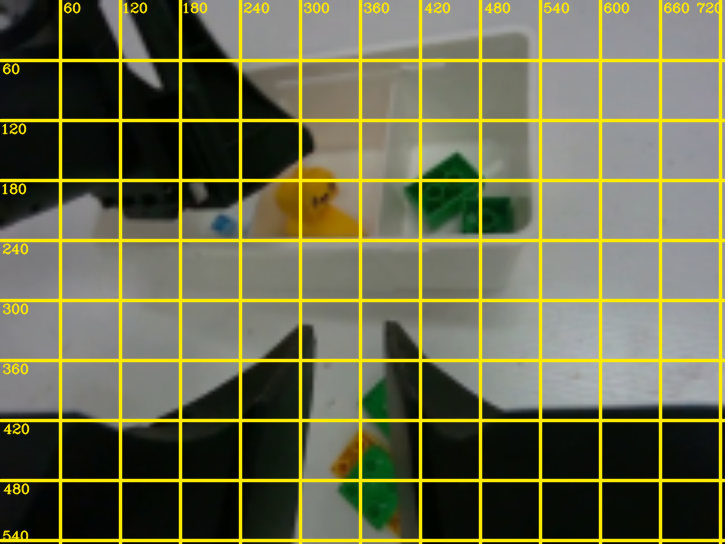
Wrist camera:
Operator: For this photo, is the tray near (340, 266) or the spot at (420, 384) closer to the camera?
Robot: The spot at (420, 384)
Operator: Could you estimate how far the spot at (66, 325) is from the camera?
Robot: 40.2 cm
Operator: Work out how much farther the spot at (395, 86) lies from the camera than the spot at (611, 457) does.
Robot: 27.0 cm
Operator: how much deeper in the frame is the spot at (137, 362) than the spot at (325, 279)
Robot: 5.4 cm
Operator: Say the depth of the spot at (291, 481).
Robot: 9.9 cm
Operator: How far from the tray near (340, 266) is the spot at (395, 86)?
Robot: 13.0 cm
